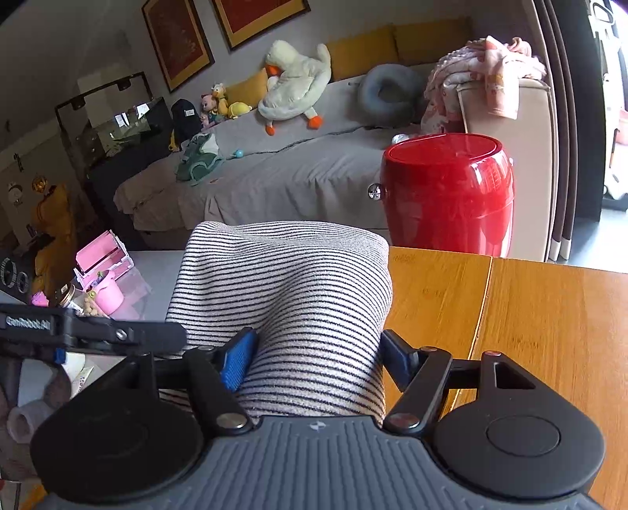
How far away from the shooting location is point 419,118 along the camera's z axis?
1064 millimetres

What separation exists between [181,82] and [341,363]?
2.708 metres

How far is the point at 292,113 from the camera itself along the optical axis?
54.93 inches

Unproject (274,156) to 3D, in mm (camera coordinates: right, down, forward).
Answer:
(-209, -526, 1321)

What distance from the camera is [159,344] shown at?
0.136 meters

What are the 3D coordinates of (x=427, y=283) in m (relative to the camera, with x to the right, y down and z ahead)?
(0.092, 0.014, 0.234)

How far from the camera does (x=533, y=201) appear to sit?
580 mm

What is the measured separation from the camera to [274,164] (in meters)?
1.183

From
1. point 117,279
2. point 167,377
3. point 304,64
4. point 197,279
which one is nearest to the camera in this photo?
point 167,377

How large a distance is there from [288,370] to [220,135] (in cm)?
207.5

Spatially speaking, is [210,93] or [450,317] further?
[210,93]

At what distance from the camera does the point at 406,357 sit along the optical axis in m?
0.097

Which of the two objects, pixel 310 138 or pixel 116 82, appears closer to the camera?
pixel 310 138

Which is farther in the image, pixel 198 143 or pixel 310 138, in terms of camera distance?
pixel 198 143

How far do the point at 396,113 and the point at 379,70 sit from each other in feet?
0.712

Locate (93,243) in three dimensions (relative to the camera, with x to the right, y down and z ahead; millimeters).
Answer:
(-824, -83, 839)

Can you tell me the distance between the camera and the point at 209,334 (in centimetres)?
14.9

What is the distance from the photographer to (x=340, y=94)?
1.259 metres

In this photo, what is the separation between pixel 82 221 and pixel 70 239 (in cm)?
26.7

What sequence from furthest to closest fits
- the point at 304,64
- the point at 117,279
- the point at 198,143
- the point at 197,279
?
the point at 198,143 > the point at 304,64 > the point at 117,279 > the point at 197,279

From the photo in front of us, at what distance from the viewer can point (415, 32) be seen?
1010 millimetres

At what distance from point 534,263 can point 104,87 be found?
3.215 meters

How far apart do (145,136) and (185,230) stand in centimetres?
142.0
